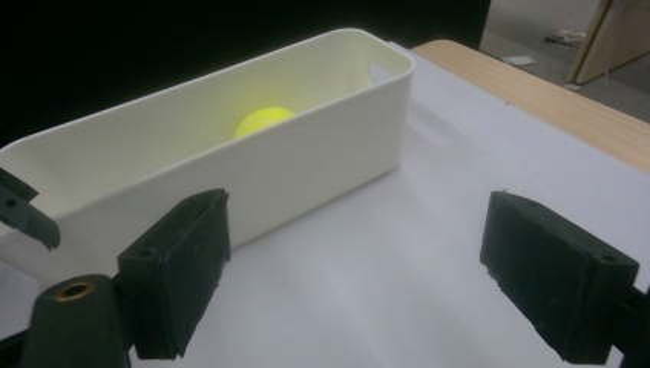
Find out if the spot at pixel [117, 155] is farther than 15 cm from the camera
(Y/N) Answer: Y
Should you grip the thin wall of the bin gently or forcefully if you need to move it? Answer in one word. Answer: Gently
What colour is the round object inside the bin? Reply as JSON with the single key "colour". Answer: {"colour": "yellow"}
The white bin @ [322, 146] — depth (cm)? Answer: ~22.7 cm
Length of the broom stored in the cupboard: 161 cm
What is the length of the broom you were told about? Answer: The broom is 161 cm long.
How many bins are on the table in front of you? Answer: There is one bin on the table.
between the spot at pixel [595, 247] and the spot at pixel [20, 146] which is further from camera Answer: The spot at pixel [20, 146]
